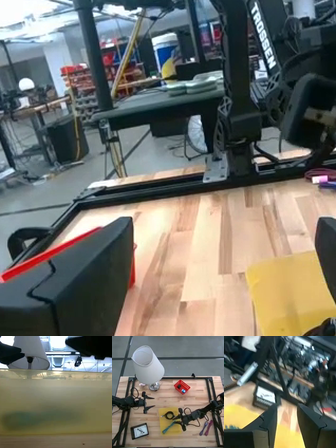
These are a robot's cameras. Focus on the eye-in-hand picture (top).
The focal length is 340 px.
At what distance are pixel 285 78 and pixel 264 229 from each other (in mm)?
232

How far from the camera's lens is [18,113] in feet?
12.37

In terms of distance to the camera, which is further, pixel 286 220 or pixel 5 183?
pixel 5 183

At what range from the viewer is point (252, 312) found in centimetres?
36.5

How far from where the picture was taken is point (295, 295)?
37.0cm

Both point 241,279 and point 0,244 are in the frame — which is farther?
point 0,244

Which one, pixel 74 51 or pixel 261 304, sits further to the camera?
pixel 74 51

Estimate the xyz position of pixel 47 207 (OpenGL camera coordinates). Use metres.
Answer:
(-1.067, -0.356, -3.155)

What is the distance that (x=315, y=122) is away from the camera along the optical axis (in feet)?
0.95

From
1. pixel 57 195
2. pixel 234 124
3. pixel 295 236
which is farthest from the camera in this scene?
pixel 57 195

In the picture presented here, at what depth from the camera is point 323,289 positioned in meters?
0.37

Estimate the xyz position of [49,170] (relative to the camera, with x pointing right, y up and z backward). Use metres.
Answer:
(-1.361, -0.031, -4.069)

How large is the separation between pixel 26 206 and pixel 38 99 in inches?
60.75

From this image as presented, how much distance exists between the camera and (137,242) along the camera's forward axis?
572 millimetres

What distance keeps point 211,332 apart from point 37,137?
3891 millimetres

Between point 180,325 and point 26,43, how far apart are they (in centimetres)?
485.1

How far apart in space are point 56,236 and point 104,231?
1.966 feet

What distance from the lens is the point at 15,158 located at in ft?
13.22

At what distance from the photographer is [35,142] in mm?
4103

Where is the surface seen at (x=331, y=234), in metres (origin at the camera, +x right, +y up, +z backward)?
(0.046, -0.019, -0.093)

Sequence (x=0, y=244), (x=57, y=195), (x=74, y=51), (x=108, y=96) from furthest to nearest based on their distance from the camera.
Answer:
(x=74, y=51) → (x=57, y=195) → (x=0, y=244) → (x=108, y=96)

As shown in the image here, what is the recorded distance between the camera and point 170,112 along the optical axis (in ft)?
3.19

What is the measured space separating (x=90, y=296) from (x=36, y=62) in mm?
5019
